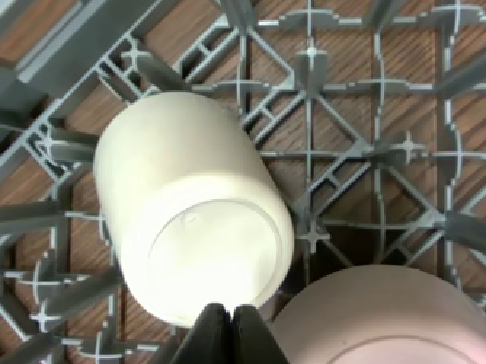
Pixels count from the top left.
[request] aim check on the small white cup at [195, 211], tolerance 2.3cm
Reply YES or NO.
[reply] YES.
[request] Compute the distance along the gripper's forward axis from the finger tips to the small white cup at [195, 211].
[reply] 4.3cm.
